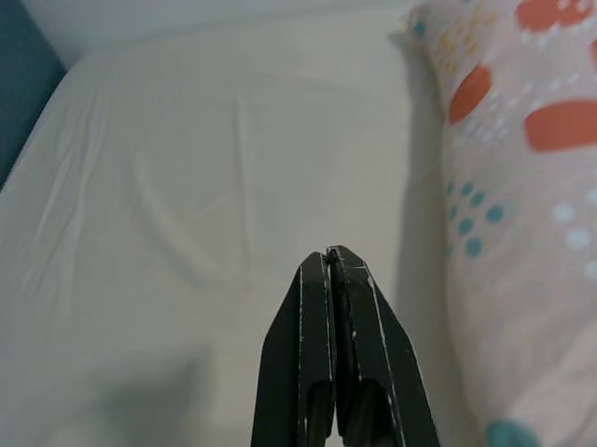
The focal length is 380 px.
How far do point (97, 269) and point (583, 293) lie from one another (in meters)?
0.476

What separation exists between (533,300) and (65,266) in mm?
497

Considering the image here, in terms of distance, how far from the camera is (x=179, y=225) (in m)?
0.467

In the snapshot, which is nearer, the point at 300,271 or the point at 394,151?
the point at 300,271

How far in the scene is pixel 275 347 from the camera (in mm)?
73

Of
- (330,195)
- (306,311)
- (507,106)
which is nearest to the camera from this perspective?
(306,311)

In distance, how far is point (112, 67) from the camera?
0.812 meters

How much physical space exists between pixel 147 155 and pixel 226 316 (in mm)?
297

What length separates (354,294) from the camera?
0.080m

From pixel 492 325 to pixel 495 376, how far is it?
3.1 cm

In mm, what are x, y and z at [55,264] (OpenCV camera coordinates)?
(-311, 53, 479)

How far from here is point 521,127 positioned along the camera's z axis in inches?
12.08

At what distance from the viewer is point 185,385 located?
359 millimetres

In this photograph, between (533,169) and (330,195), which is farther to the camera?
(330,195)

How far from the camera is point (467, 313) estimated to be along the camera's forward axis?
25.4 centimetres

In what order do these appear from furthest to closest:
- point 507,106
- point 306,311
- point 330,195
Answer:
1. point 330,195
2. point 507,106
3. point 306,311

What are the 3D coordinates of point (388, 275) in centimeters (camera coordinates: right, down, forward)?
(8.7, 5.3, 38.2)

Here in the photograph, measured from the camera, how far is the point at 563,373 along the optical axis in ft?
0.692

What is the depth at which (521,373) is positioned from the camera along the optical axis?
0.216 meters

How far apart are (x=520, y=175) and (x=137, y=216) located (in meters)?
0.430

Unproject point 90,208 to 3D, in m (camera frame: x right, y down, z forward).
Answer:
(-0.289, -0.019, 0.522)

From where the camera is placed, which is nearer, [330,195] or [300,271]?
[300,271]

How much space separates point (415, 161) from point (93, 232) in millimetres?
419
